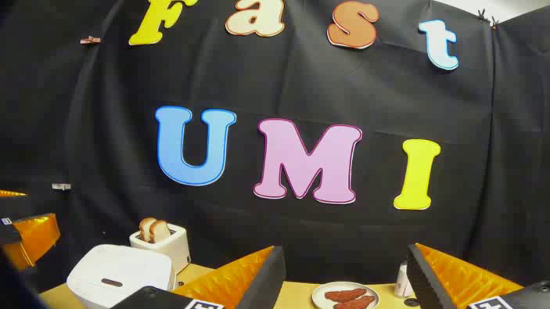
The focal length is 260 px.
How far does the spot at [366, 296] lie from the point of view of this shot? 23.7 inches.
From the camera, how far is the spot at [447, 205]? 31.8 inches.
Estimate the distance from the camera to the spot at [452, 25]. 32.0 inches.
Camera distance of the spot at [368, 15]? 32.7 inches.
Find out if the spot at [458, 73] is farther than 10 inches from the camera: Yes.
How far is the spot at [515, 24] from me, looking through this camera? 24.3 inches.
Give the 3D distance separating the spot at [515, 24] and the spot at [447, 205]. 43.1 inches.
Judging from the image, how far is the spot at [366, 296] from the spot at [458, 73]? 41.8 inches.
